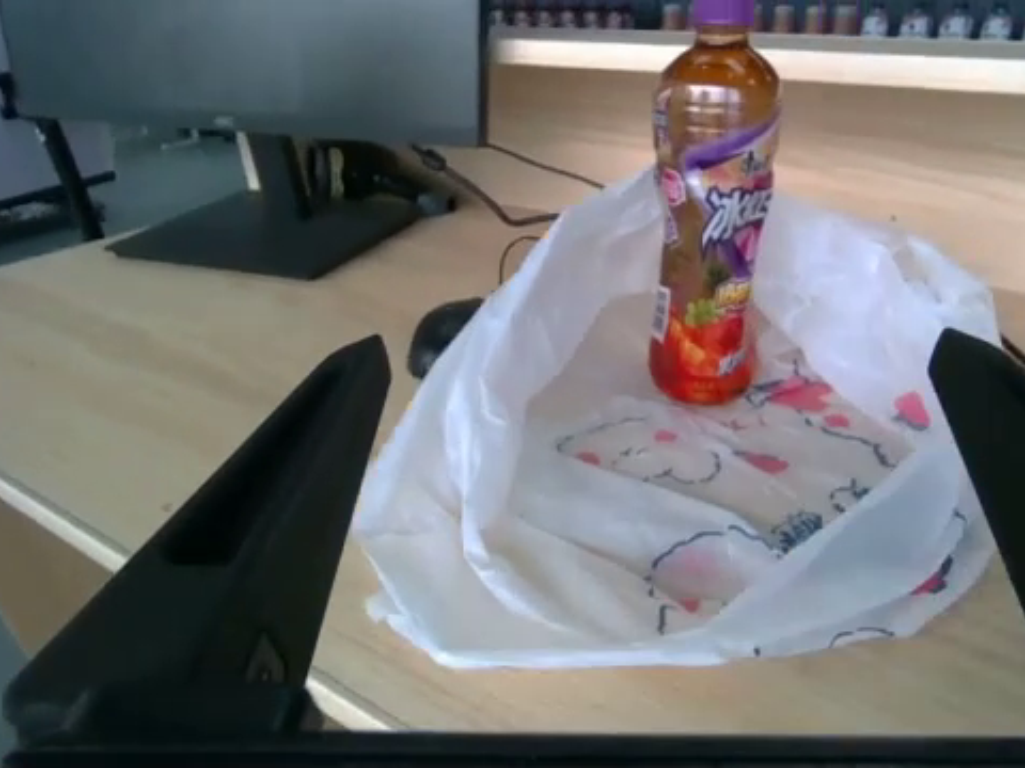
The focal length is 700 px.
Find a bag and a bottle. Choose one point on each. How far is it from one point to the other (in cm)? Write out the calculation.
Bag: at (598, 532), depth ~ 32.8 cm
Bottle: at (712, 214), depth ~ 36.1 cm
Gap across the image ~ 16.8 cm
Depth gap = 36.1 - 32.8 = 3.3 cm
Straight-line distance = sqrt(gap across the image**2 + depth gap**2) = sqrt(16.8**2 + 3.3**2) = 17.1 cm
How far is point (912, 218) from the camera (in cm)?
57.9
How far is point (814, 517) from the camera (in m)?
0.340
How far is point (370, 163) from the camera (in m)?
0.783
